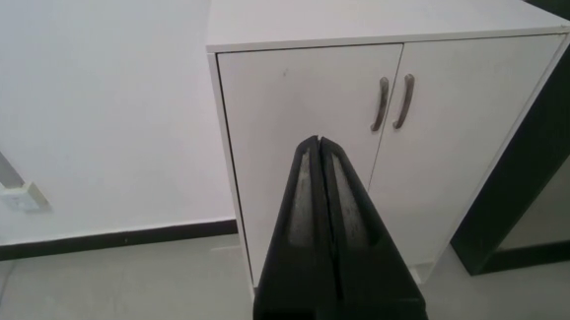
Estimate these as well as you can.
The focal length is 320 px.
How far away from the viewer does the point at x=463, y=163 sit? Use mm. The depth is 556 mm.
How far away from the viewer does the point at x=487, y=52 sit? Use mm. The depth is 410 mm.
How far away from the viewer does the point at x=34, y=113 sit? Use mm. The depth is 665 mm.
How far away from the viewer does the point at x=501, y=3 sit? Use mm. The depth is 472 mm.
